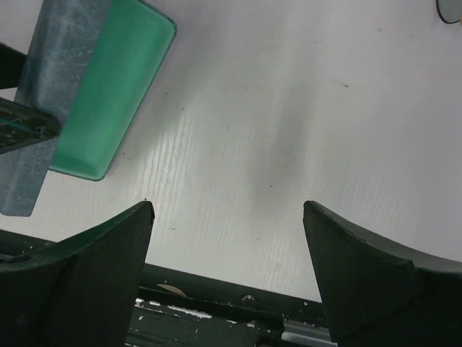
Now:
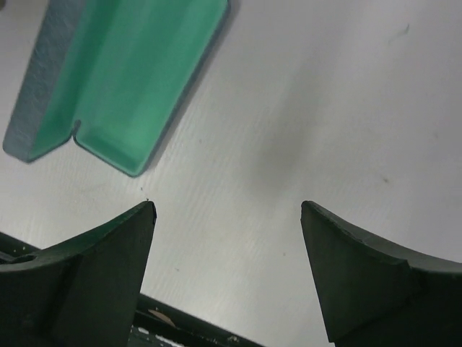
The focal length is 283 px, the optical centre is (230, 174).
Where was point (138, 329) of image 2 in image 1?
[149, 302]
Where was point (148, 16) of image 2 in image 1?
out of view
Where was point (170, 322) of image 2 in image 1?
[180, 292]
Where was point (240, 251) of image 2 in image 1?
[229, 194]
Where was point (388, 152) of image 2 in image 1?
[342, 58]
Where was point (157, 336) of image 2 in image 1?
[169, 306]
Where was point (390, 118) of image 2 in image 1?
[334, 25]
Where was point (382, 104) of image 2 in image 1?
[323, 14]
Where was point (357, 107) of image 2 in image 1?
[301, 23]
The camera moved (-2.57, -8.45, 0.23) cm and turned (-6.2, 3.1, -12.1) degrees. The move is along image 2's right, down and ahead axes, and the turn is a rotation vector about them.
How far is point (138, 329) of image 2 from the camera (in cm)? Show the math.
In image 1: (149, 302)
Lens distortion: small
Without the rotation = (149, 302) rotated by (6.2, -3.1, 12.1) degrees = (114, 248)
Shift in y = 248 - 329 = -81 px
Pixels from centre = 248 - 174 = 74 px
Depth = (focal length * move down - pixels from centre * move ahead) / shift = (283 * (-8.45) - 74 * 0.23) / (-81) = (-2391.35 - 17.02) / (-81) = -2408.37 / (-81) = 29.7 cm
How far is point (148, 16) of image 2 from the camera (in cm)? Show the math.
In image 1: out of view, so can't triangulate
Depth by eye ≈ 21.8 cm
